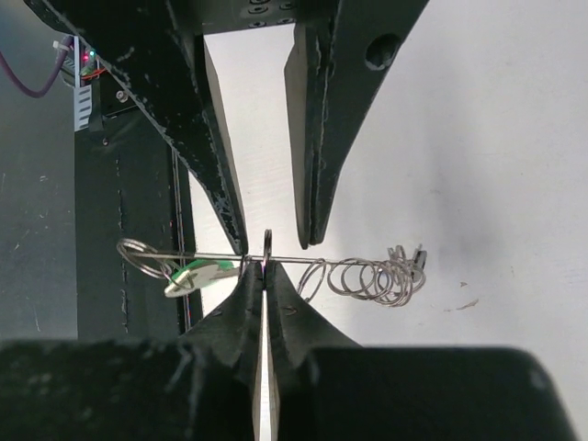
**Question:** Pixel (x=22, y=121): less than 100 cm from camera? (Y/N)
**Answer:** Y

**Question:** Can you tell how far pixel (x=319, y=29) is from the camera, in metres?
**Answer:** 0.086 m

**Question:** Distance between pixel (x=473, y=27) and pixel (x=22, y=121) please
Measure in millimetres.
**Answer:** 529 mm

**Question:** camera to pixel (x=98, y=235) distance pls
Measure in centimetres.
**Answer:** 42.8 cm

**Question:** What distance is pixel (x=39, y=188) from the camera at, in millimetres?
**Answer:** 465 mm

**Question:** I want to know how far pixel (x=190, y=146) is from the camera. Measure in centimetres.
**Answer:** 10.3 cm

